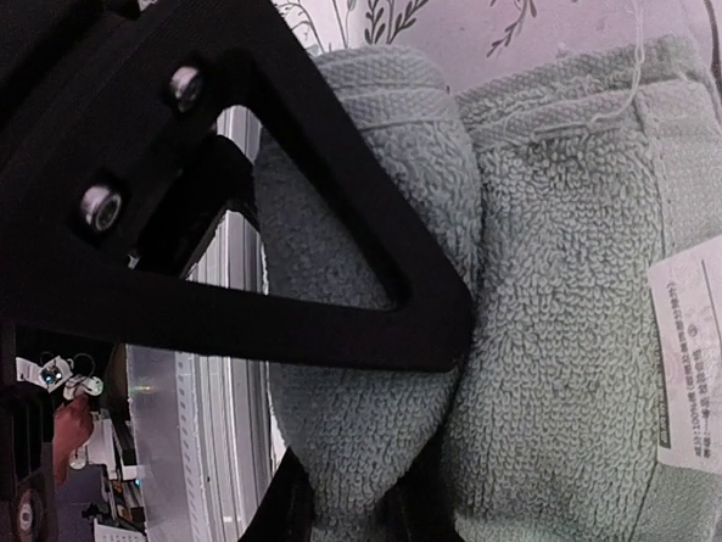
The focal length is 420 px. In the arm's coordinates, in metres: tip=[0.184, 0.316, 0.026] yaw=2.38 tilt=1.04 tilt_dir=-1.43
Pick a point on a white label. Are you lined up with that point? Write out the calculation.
White label: pixel (692, 280)
Spot straight below the gripper: (406, 441)
Offset right in the image ≈ 0.072 m
Offset up in the image ≈ 0.039 m
Image right, in the arm's axes = (cos(yaw), sin(yaw)) = (cos(2.38), sin(2.38)) = (-0.724, 0.690)
Image up, in the arm's axes = (-sin(yaw), cos(yaw)) = (-0.690, -0.724)
Move = offset right * image right + offset up * image up = 0.072 * (-0.724, 0.690) + 0.039 * (-0.690, -0.724) = (-0.079, 0.021) m
Target = tip + move = (0.184, 0.316) + (-0.079, 0.021) = (0.105, 0.337) m
Length of the move = sqrt((-0.079)^2 + 0.021^2) = 0.082 m
Lined up (within 0.02 m)? 0.082 >= 0.02, so no
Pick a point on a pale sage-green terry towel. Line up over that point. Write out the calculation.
Pale sage-green terry towel: pixel (552, 419)
Spot straight below the gripper: (406, 441)
Offset right in the image ≈ 0.045 m
Offset up in the image ≈ 0.014 m
Image right, in the arm's axes = (cos(yaw), sin(yaw)) = (cos(2.38), sin(2.38)) = (-0.724, 0.690)
Image up, in the arm's axes = (-sin(yaw), cos(yaw)) = (-0.690, -0.724)
Move = offset right * image right + offset up * image up = 0.045 * (-0.724, 0.690) + 0.014 * (-0.690, -0.724) = (-0.042, 0.021) m
Target = tip + move = (0.184, 0.316) + (-0.042, 0.021) = (0.142, 0.337) m
Length of the move = sqrt((-0.042)^2 + 0.021^2) = 0.047 m
Lined up already (within 0.02 m)? 0.047 >= 0.02, so no
